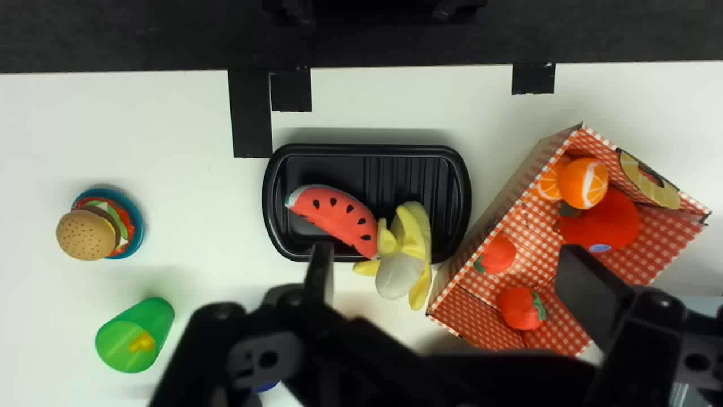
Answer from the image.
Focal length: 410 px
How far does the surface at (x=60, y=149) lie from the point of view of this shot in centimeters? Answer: Approx. 53.1 cm
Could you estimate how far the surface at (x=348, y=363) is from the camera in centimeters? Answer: Approx. 8.6 cm
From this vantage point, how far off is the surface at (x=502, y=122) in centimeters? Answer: Approx. 50.6 cm
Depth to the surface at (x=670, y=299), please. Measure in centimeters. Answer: Approx. 11.4 cm
